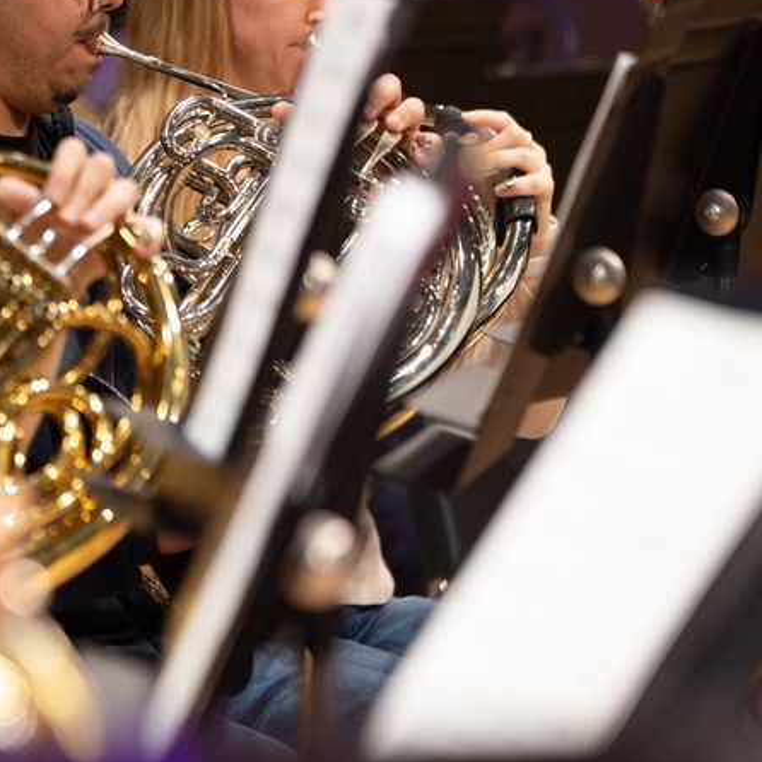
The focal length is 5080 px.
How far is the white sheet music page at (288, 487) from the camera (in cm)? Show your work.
Opposite edges: (430, 178), (158, 756)
Physical span ≈ 30.2 cm
Span in the image = √((430 - 158)² + (756 - 178)²) = 639 px
Distance = focal length · physical span / span in the image = 5080 · 30.2 / 639 = 240.1 cm
